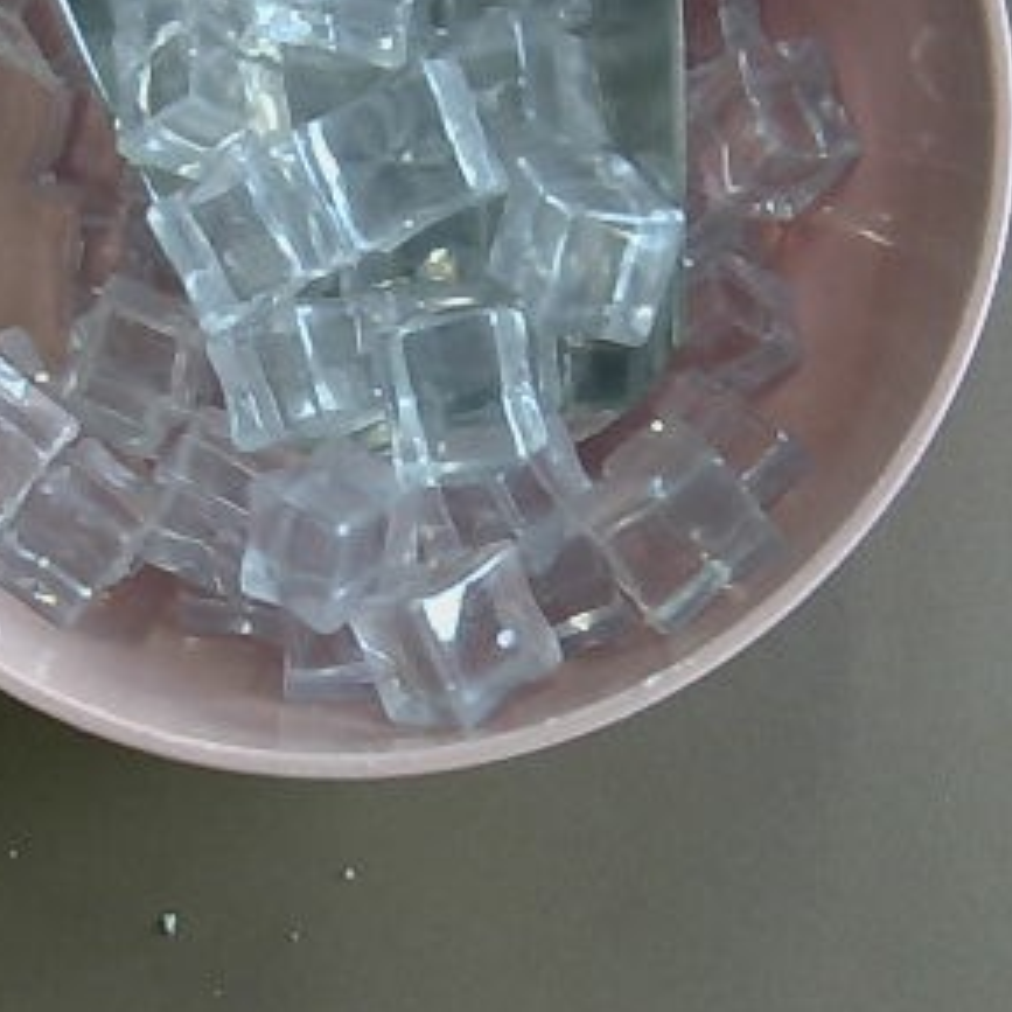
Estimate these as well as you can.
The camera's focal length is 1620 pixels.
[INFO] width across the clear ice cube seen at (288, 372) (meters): 0.024
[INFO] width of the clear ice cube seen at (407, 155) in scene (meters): 0.026
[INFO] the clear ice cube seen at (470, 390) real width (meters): 0.026
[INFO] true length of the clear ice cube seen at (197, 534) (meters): 0.032
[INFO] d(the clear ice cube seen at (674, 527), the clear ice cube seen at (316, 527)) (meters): 0.057
